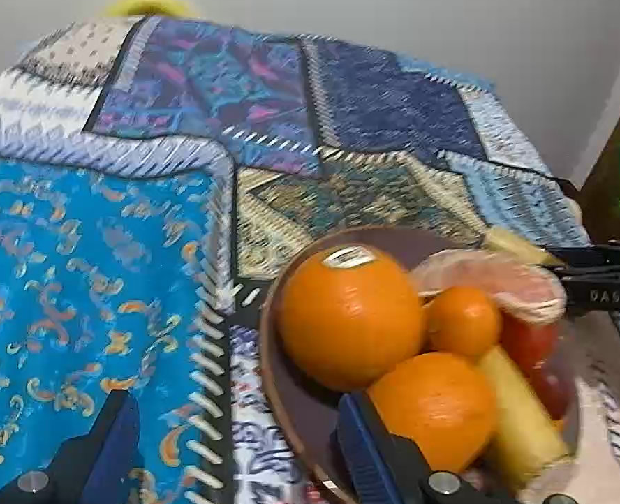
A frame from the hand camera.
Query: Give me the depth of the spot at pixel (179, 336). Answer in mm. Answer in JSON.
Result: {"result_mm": 180}
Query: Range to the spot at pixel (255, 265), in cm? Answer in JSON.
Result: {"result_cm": 24.9}
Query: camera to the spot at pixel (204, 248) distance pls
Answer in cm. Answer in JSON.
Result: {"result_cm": 22.6}
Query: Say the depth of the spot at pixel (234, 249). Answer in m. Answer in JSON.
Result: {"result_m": 0.251}
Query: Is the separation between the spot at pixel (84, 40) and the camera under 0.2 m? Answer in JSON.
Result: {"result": false}
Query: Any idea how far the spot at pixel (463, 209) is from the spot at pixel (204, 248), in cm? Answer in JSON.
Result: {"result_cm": 25.7}
